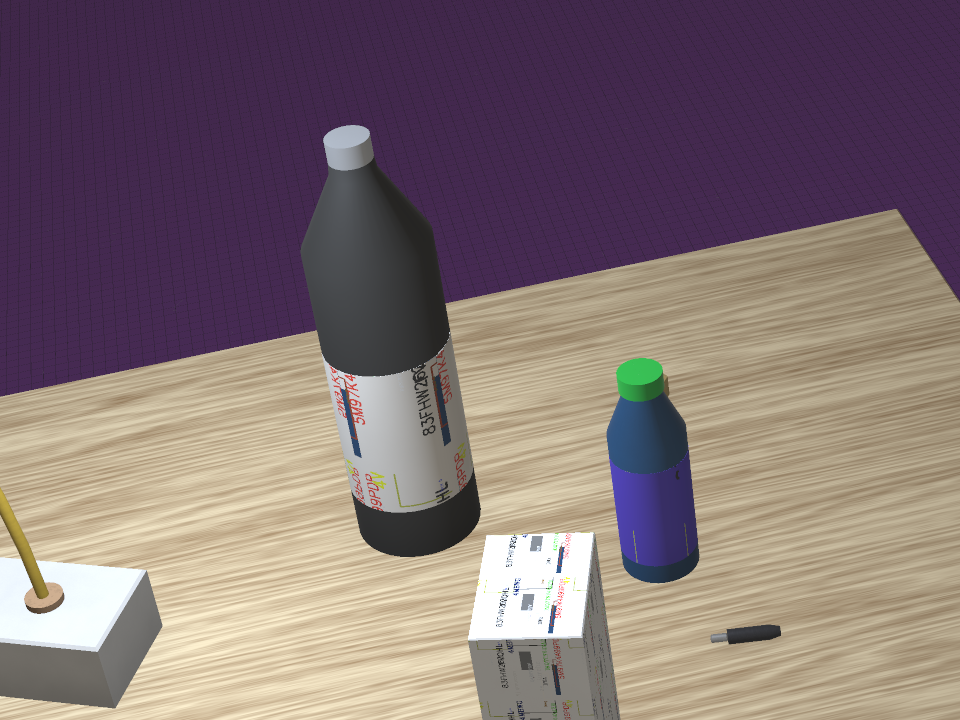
The distance between the lens and point (374, 243) is 1.41 metres.
A straight line from point (89, 434) to the bottle at (651, 477) would be 0.50 metres long.
The straight-line distance between point (472, 363) and the plug at (747, 634) is 0.40 metres.
Seen from the camera, point (89, 434) lies at a depth of 1.72 metres.
Measured point to point, point (374, 243) and point (50, 9) are 3.45 metres apart.
The scene depth at the plug at (747, 634) is 1.42 metres.
The camera sees the bottle at (651, 477) at a depth of 1.43 metres.
